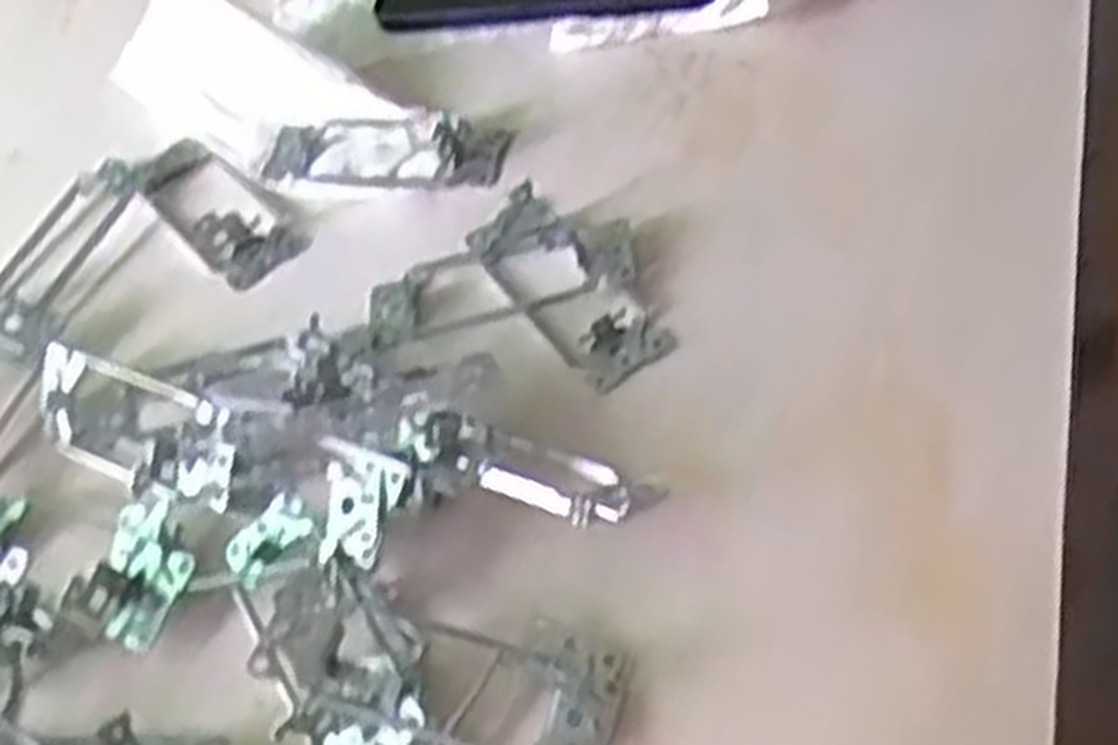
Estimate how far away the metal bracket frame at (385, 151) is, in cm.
57.2
